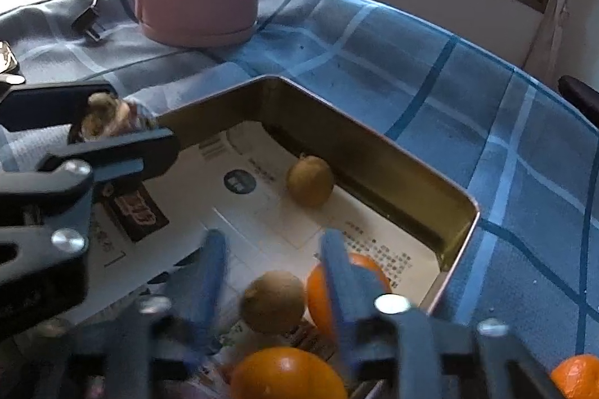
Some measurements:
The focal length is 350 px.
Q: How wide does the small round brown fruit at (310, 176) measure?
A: about 2.6 centimetres
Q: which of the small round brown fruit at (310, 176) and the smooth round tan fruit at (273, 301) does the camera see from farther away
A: the small round brown fruit
